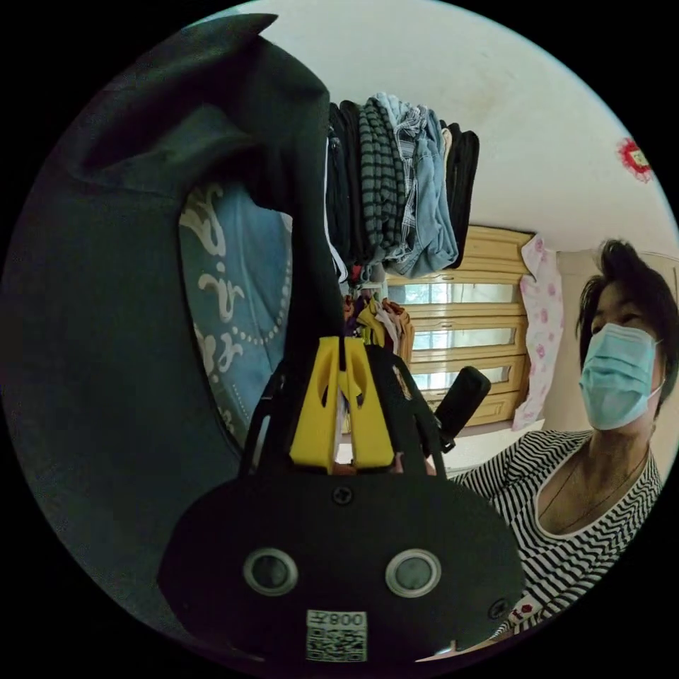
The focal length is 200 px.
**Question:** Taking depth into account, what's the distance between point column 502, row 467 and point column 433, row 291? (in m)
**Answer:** 1.777 m

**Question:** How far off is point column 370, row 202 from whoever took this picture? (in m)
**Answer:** 0.357 m

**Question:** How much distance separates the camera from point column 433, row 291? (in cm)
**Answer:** 179.5 cm

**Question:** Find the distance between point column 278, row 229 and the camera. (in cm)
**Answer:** 30.6 cm

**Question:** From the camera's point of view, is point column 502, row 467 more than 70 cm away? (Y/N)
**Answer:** N

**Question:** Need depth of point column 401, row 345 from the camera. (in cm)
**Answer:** 84.8 cm

